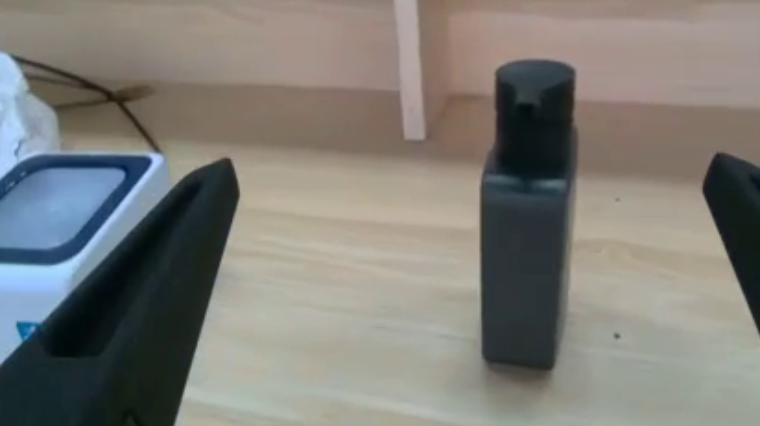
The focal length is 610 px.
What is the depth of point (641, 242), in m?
0.363
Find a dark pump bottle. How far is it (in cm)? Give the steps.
Pixel: (530, 172)
Opposite edges: (482, 211), (570, 216)
Apparent size = √((570 − 482)² + (216 − 211)²) = 88 px
Real size ≈ 3.3 cm
Distance from the camera = focal length × real size ÷ apparent size = 610 × 3.3 ÷ 88 = 22.9 cm
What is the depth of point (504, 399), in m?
0.273
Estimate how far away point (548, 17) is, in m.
0.515
